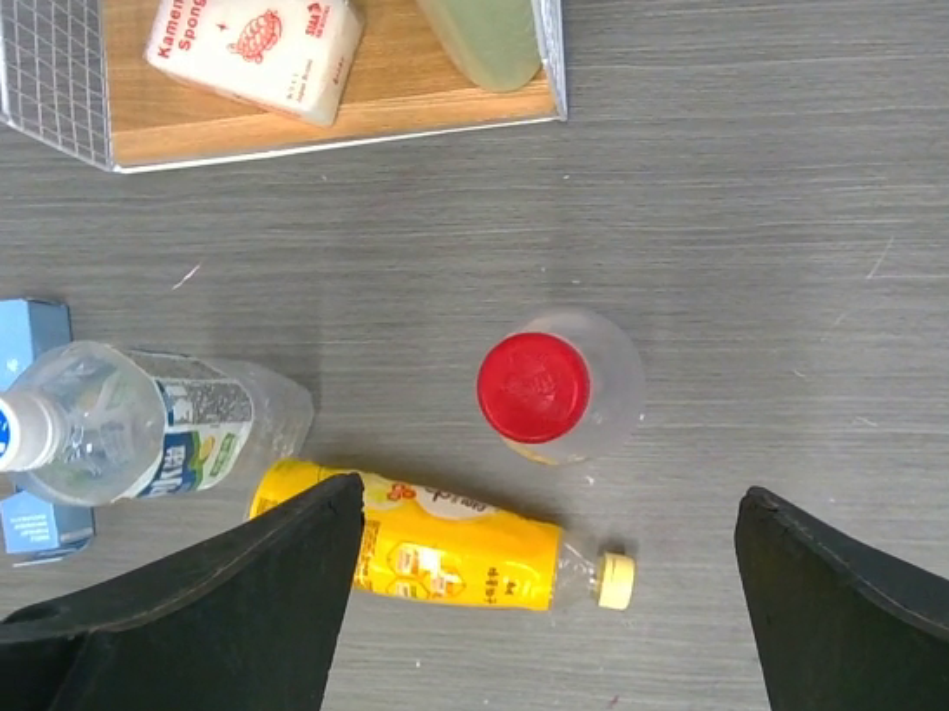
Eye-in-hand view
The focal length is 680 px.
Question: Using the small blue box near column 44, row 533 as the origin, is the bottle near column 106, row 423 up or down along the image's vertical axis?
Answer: up

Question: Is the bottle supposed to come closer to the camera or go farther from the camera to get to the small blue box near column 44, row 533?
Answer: farther

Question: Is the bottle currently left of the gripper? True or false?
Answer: true

